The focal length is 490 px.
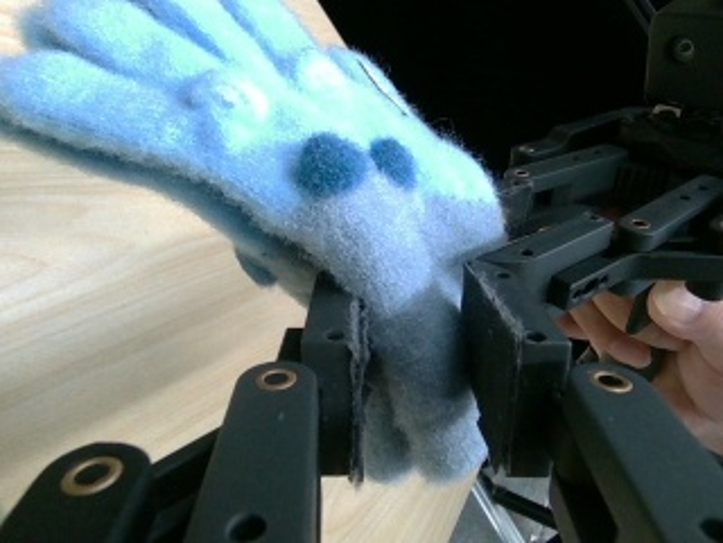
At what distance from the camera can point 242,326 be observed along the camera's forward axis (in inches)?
10.23

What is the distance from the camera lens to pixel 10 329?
7.04 inches

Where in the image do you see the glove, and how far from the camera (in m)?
(265, 148), 0.085 m

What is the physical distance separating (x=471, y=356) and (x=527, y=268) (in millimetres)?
26

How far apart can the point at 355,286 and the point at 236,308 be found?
0.187 meters

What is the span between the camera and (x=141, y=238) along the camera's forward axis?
0.239 m

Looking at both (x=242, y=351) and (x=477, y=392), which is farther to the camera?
(x=242, y=351)

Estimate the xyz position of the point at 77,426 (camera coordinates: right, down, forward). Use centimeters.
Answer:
(-10.4, 5.7, 17.9)

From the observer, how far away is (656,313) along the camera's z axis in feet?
0.497

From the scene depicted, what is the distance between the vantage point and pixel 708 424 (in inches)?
7.78

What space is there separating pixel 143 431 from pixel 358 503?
12.1 cm

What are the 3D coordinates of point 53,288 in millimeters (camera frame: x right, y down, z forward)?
(-124, 7, 197)

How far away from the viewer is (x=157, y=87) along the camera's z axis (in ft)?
0.269

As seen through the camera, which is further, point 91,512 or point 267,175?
point 267,175

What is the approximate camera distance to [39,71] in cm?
7.6

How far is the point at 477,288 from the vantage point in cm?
8.7

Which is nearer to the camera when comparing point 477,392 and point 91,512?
point 91,512
